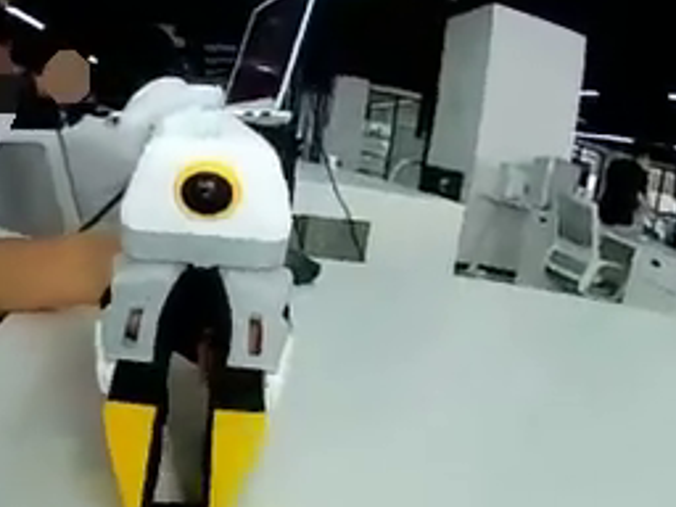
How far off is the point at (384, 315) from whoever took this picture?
~0.52 metres
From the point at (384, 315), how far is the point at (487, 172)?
~4.85 metres
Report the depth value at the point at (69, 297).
~0.40 metres
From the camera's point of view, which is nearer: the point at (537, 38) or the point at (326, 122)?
the point at (537, 38)
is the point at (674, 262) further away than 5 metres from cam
nope
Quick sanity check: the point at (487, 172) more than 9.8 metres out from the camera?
nope
